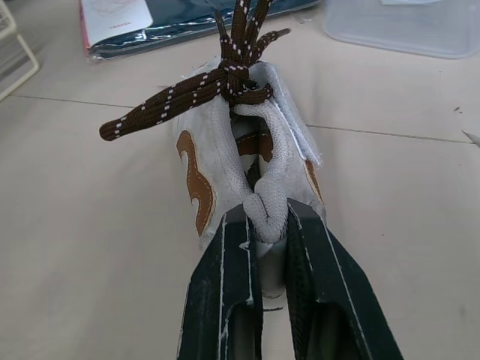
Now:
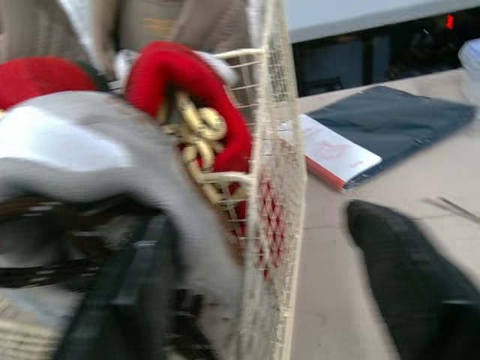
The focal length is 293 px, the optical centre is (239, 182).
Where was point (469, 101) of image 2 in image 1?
out of view
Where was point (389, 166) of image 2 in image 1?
[169, 39]
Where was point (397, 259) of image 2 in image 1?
on the gripper
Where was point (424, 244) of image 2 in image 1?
on the gripper
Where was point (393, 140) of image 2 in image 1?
[195, 5]
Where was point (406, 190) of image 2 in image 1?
[158, 71]
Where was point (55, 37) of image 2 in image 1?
out of view
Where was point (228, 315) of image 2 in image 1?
out of view
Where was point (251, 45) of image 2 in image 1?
out of view
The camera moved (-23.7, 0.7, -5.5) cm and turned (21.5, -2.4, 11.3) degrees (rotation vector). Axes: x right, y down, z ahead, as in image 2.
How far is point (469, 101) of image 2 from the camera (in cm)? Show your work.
Match in image 1: out of view, so can't triangulate
Depth by eye: about 40.0 cm
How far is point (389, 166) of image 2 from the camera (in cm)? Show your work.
Match in image 1: (169, 39)
Lens distortion: small
Without the rotation = (169, 39) rotated by (-21.5, 2.4, -11.3) degrees = (174, 172)
Shift in x = 174 - 389 = -215 px
Pixels from centre = 174 - 239 = -65 px
Depth = (focal length * move right - pixels from centre * move ahead) / shift = (293 * (-23.7) - (-65) * (-5.5)) / (-215) = (-6944.1 - 357.5) / (-215) = -7301.6 / (-215) = 34.0 cm
